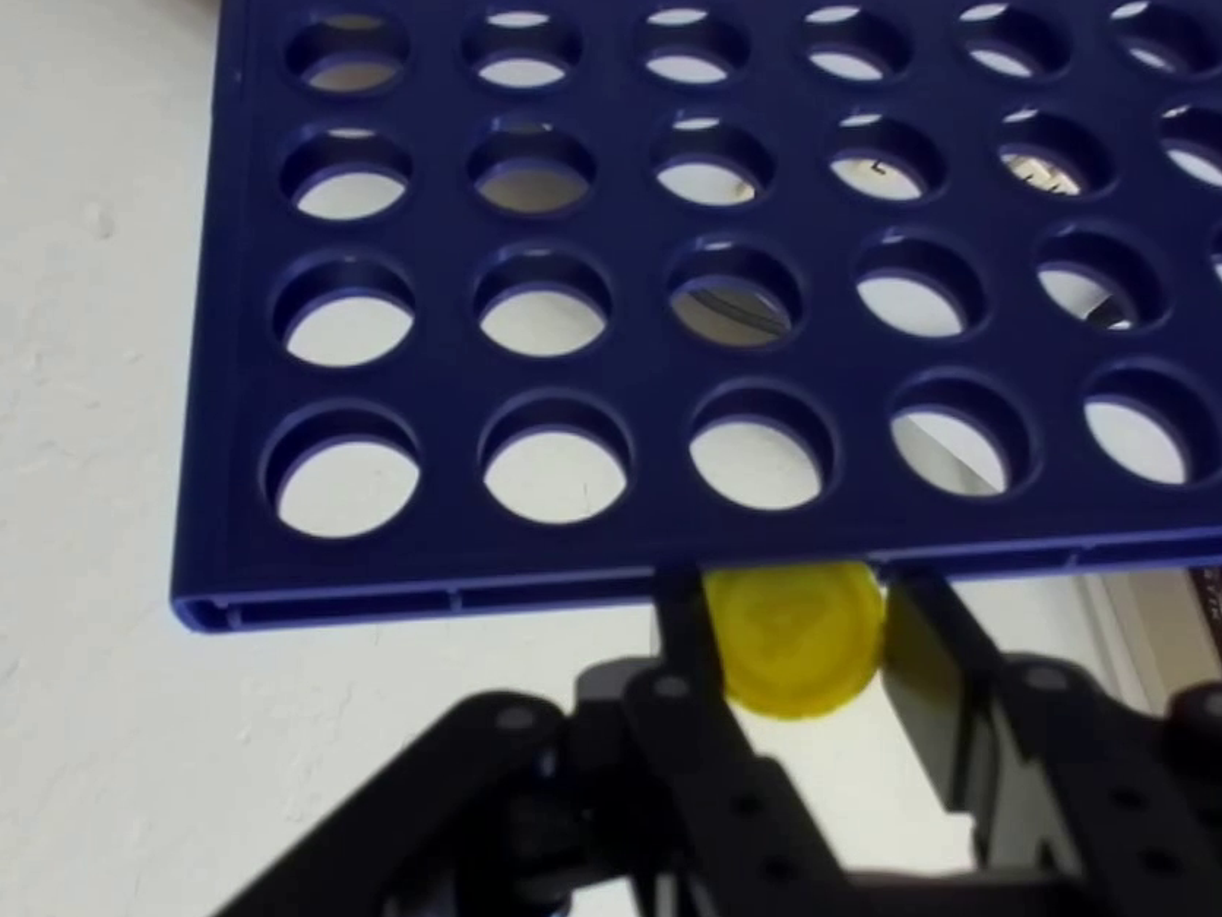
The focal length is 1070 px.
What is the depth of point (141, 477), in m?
0.282
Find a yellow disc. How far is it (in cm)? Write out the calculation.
Position in the image: (794, 641)
Edge pixels: (792, 564), (802, 720)
Apparent span = sqrt((802 - 792)^2 + (720 - 564)^2) = 156 px
Physical span ≈ 2.4 cm
Distance from the camera = focal length * physical span / apparent span = 1070 * 2.4 / 156 = 16.5 cm
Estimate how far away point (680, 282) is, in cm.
19.3
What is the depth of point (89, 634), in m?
0.258
